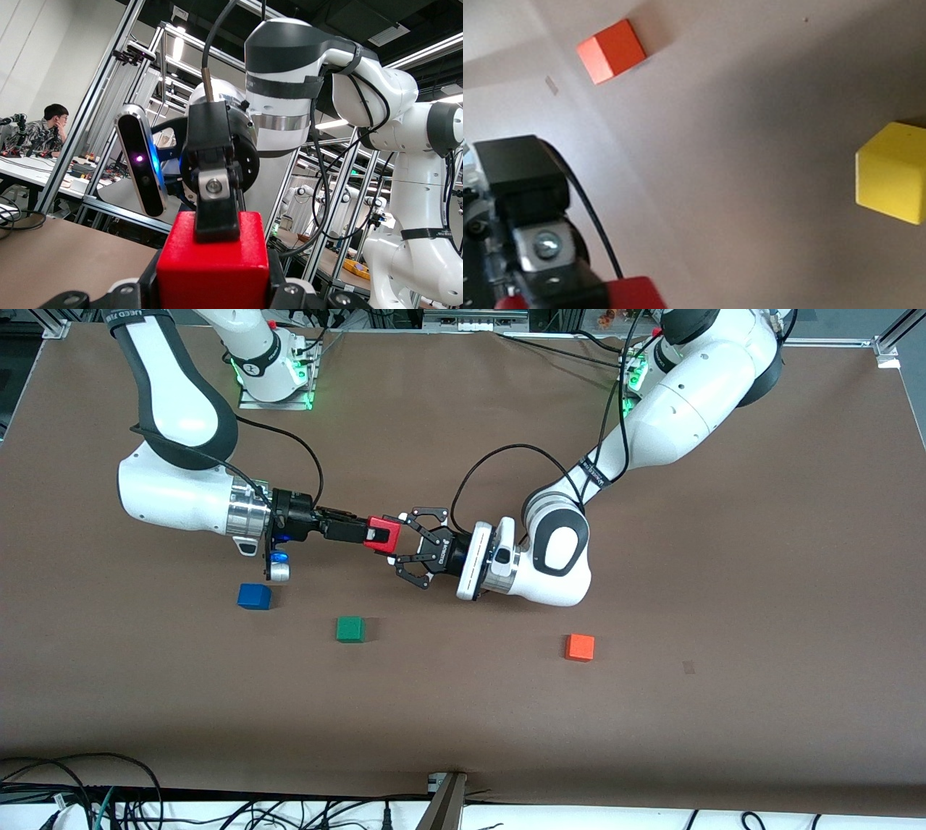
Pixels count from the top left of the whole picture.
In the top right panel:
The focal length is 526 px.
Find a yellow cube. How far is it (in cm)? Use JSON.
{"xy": [906, 171], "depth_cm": 33.8}
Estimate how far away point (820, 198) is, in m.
0.486
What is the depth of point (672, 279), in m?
0.850
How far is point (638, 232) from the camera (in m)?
0.848
